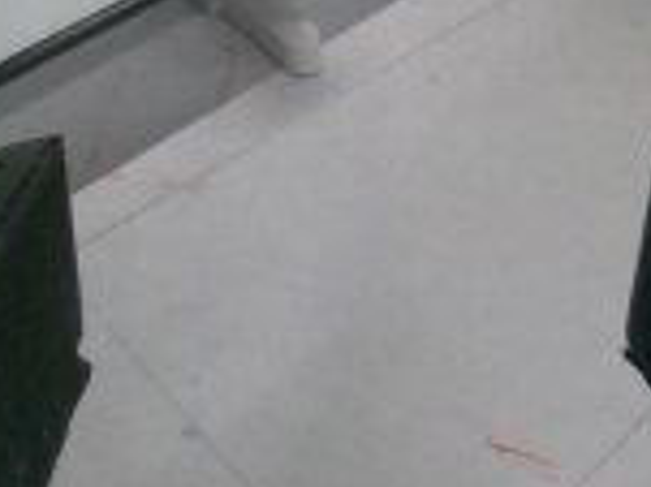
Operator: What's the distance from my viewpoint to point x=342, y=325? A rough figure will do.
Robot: Around 7in.
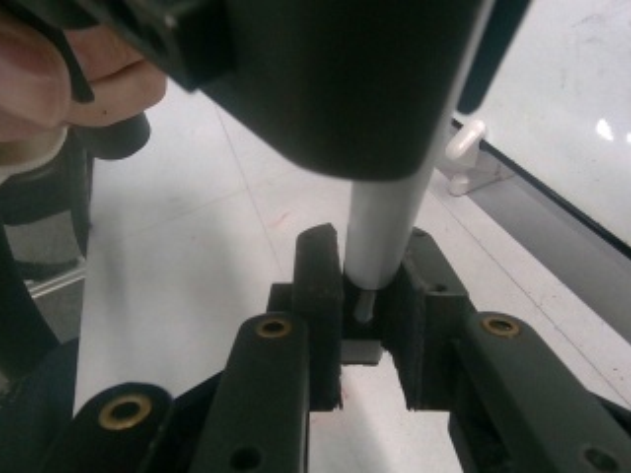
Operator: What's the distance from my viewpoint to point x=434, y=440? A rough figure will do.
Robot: Around 6in.
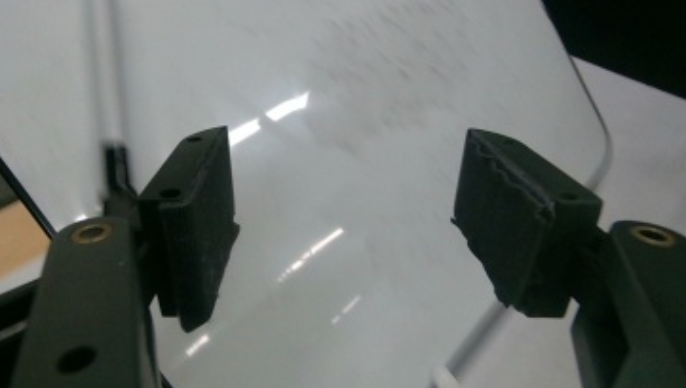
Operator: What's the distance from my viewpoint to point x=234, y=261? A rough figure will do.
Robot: Around 8in.
